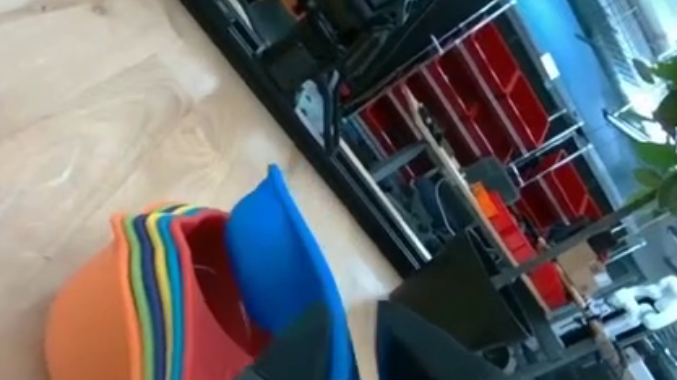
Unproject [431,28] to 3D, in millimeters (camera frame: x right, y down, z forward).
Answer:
(620, -1090, 3743)

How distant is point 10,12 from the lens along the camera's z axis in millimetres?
253

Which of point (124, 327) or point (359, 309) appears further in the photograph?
point (359, 309)

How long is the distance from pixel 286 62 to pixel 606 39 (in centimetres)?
413.5

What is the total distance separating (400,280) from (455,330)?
11.8cm

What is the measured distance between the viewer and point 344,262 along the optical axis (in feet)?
1.50

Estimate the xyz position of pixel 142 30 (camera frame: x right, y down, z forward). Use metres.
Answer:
(-0.139, -0.112, 0.371)

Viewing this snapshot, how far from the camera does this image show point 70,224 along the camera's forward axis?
0.680 feet

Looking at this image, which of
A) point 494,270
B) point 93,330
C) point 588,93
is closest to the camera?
point 93,330

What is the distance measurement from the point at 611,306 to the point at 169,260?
3514mm

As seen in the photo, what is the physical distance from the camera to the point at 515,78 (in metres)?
3.79

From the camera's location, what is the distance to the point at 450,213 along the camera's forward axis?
353.1cm

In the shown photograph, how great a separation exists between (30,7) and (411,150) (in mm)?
3087

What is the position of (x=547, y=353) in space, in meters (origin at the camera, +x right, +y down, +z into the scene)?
(1.364, 1.072, 3.470)

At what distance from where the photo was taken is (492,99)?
3.80m

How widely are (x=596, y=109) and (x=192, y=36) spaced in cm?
417.7

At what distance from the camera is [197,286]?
0.14m

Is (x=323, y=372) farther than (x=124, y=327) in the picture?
No

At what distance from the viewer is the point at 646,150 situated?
0.43 meters

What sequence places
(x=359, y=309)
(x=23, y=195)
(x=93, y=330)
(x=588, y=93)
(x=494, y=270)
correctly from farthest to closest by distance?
1. (x=588, y=93)
2. (x=494, y=270)
3. (x=359, y=309)
4. (x=23, y=195)
5. (x=93, y=330)

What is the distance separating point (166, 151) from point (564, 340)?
3680 mm

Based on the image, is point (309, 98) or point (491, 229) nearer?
point (309, 98)

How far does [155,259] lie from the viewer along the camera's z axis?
146mm
